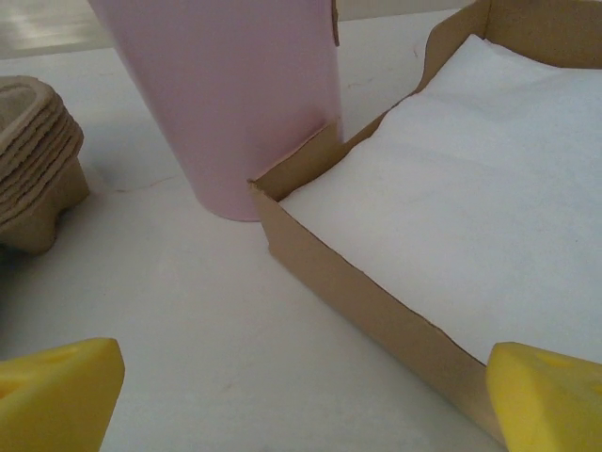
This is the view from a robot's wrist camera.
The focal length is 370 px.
tcp to the pink cup along the approach axis, how far
Spell it out.
=> ten centimetres
from the fingertips, is the brown tray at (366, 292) under 9 centimetres away
=> yes
How far is the stacked pulp carriers laterally from where the fingertips are? Spell it out.
=> left fourteen centimetres
Tell me how much farther the gripper must advance to line up with the stacked pulp carriers. Spell it out.
=> twelve centimetres
What lateral offset separates the pink cup from the gripper's fingertips? Spell it out.
=> left three centimetres
In the wrist camera image, does the gripper need to move up or down to point straight at the pink cup?
=> up
Wrist camera view: which way, up or down, to aim the gripper at the stacked pulp carriers?
=> up
